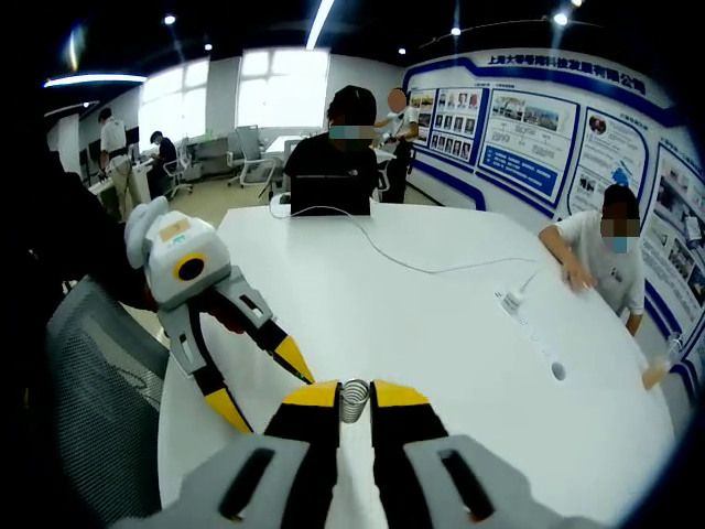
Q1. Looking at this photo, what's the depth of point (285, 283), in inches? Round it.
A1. Maybe 15 in.

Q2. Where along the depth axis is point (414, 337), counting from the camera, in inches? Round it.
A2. 13 in from the camera.

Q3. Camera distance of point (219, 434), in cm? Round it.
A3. 17 cm or so.

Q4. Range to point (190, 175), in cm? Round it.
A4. Roughly 316 cm from the viewpoint.

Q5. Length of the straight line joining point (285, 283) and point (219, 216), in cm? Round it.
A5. Straight line: 251 cm.

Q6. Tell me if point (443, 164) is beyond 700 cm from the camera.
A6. nope

